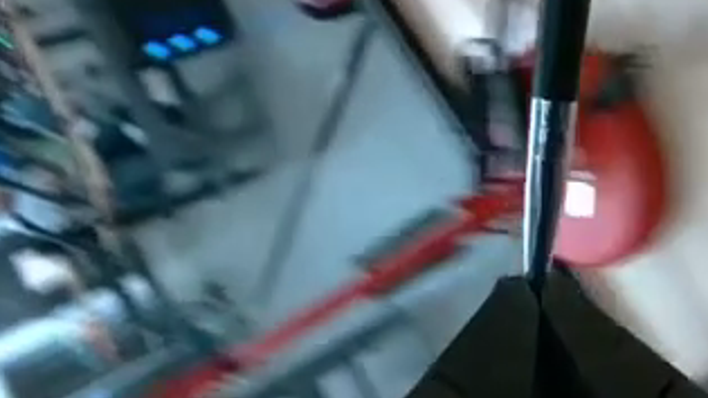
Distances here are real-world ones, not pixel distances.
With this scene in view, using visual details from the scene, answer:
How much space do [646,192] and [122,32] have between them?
3274 millimetres

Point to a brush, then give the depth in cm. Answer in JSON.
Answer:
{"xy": [560, 12], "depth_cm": 9.6}

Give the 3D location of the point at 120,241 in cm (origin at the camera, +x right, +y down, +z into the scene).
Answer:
(-111.6, 20.8, 378.7)

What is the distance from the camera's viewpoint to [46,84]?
3.482 m

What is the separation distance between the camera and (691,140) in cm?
36.8

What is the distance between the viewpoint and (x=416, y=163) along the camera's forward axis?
2485 mm

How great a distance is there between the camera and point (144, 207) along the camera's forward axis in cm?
375.5

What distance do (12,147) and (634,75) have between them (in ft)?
12.238

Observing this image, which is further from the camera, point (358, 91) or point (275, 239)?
point (275, 239)

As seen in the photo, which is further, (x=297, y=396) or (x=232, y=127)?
(x=232, y=127)

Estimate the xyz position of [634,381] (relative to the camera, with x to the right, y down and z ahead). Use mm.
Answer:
(28, 18, 69)

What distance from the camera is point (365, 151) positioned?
2.825 meters

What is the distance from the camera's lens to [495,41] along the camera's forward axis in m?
0.441

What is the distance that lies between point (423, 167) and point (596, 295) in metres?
1.978

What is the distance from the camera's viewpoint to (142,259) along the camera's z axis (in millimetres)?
3829

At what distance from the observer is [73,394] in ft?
12.131

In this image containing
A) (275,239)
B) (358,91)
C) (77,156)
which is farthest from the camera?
(275,239)

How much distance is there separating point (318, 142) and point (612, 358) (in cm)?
314.8
